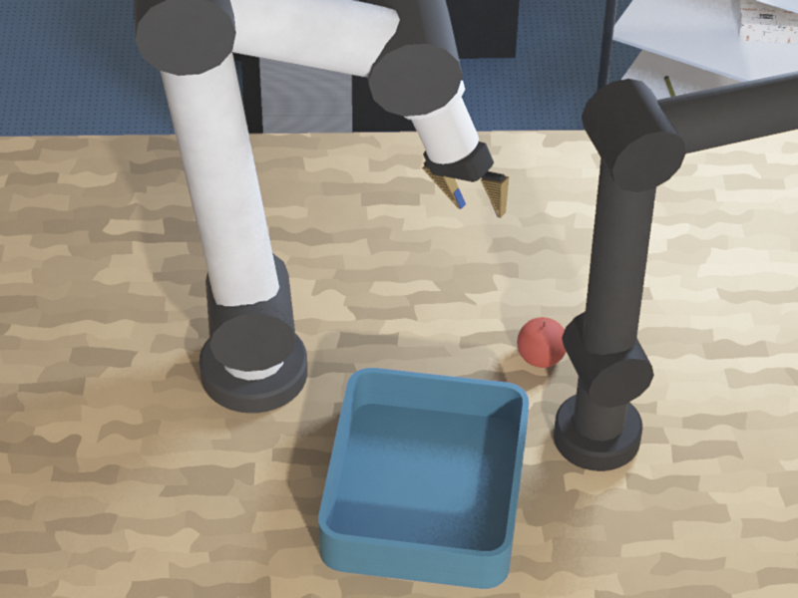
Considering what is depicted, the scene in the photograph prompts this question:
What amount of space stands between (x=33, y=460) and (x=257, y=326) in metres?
0.33

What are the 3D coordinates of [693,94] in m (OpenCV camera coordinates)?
(0.316, -0.220, 2.105)

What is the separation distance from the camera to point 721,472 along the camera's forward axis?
7.911 ft

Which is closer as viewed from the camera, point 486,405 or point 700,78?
point 486,405

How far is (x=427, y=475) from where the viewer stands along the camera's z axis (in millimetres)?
2399

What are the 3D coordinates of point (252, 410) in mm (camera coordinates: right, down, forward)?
(-183, 140, 2461)

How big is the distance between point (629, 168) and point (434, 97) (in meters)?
0.27

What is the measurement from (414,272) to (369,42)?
1.833ft

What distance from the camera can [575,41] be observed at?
164.91 inches

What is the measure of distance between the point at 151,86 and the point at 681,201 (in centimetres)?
163.3

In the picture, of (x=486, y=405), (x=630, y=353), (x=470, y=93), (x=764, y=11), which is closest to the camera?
(x=630, y=353)

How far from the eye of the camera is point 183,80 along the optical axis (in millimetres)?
2110

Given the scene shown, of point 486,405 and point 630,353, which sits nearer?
point 630,353

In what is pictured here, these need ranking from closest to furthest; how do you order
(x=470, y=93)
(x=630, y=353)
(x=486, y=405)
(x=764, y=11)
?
(x=630, y=353), (x=486, y=405), (x=764, y=11), (x=470, y=93)

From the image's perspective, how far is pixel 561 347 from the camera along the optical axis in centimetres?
249.5

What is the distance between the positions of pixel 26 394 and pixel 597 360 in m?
0.73

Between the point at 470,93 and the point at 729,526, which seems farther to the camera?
the point at 470,93

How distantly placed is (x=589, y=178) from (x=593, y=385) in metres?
0.56

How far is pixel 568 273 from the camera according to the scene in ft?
8.69

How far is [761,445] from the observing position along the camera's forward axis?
8.015 feet

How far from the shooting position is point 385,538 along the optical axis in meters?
2.33

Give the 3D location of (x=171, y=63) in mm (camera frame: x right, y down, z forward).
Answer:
(-240, -249, 2066)

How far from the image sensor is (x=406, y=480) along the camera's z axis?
2393 millimetres
